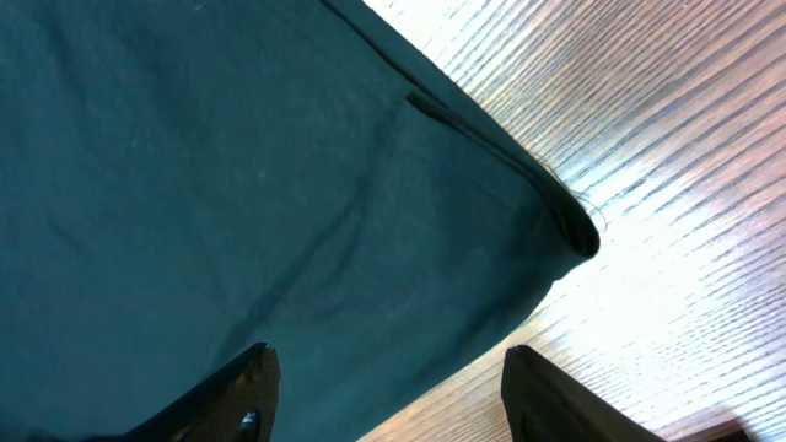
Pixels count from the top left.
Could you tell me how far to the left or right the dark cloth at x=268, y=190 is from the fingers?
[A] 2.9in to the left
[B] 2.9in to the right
[A] 2.9in to the left
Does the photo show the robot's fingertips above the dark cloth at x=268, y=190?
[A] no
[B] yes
[A] no
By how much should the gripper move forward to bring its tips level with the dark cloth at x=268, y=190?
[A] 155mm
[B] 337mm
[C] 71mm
[A] 155mm
